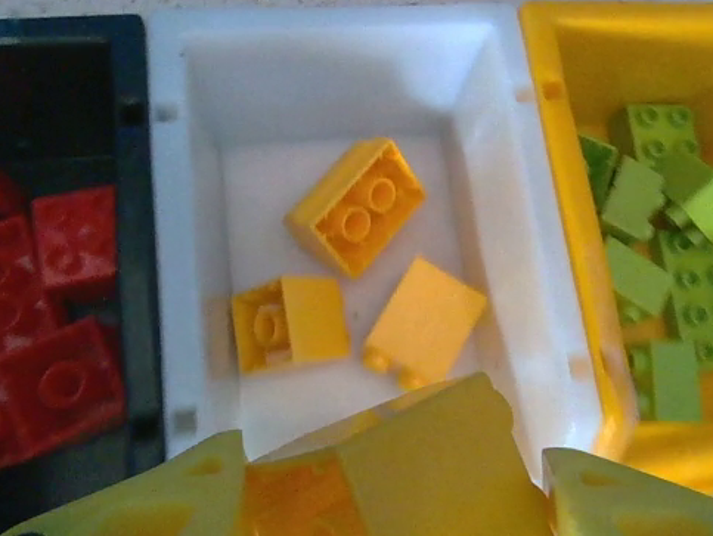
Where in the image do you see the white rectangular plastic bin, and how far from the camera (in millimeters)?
(326, 25), 185 millimeters

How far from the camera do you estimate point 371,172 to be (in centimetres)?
22.4

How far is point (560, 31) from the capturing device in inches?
7.57

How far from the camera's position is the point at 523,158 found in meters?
0.179

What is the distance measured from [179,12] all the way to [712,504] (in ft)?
0.607

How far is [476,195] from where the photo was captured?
0.734ft

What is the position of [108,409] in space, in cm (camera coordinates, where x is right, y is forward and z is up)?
(-7.8, 18.7, -4.5)

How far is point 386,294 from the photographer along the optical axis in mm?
241

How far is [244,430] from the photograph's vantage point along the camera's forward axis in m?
0.226

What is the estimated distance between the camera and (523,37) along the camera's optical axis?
0.189 metres

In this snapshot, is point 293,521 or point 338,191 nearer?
point 293,521

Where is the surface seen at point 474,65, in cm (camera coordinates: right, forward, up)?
(4.3, 20.7, 7.4)

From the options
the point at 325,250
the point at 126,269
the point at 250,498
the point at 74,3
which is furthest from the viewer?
the point at 74,3

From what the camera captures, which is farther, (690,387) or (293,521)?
(690,387)

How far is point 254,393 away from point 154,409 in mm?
78

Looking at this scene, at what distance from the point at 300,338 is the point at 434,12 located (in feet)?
0.395

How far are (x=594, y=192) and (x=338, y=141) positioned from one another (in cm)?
11.2

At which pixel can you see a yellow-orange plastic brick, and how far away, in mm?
(436, 480), 80 mm

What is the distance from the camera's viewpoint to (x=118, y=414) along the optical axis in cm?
18.9
